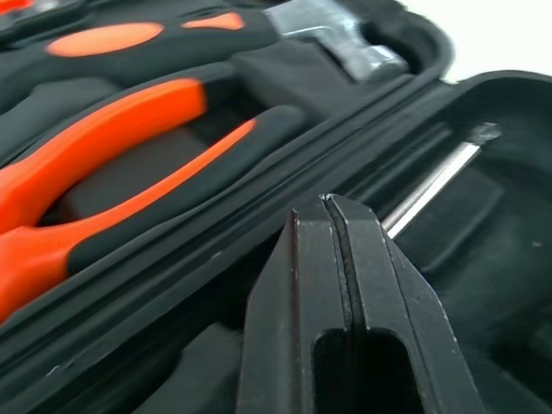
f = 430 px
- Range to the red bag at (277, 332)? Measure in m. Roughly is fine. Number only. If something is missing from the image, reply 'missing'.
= missing
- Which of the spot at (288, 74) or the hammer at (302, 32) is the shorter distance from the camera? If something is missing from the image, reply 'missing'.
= spot at (288, 74)
